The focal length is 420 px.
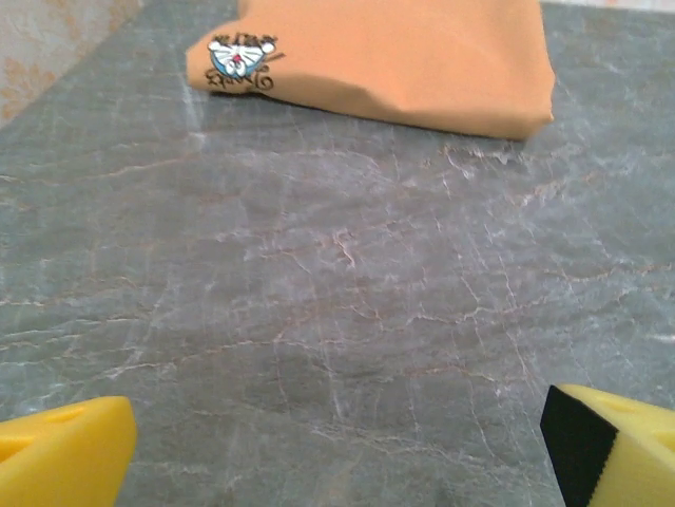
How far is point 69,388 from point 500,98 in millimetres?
243

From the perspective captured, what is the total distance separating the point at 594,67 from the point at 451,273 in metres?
0.218

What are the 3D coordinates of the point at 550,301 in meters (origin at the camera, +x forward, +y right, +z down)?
(0.176, 0.093, 0.020)

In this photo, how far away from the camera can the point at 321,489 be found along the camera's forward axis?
135mm

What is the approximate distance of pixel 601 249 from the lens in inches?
7.55

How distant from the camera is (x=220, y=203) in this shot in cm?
21.3

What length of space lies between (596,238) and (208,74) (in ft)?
0.752

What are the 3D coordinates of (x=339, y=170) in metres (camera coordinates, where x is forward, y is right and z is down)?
(0.226, 0.004, -0.046)

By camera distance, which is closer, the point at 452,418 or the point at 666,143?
the point at 452,418

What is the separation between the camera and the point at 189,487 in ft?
0.443

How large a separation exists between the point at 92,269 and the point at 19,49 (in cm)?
23.5

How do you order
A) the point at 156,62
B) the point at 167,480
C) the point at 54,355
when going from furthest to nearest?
the point at 156,62 → the point at 54,355 → the point at 167,480

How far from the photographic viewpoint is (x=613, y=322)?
170 mm

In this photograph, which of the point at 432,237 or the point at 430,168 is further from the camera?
the point at 430,168

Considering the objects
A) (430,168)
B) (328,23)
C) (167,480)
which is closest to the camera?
(167,480)

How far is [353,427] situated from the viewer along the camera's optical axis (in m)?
0.146

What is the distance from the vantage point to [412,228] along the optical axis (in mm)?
201

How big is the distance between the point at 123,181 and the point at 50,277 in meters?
0.064

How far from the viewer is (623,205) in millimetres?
209

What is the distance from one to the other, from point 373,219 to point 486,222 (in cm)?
5.5

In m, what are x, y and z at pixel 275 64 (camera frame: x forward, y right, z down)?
(0.235, -0.032, -0.108)

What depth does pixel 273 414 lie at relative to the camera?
0.489 feet
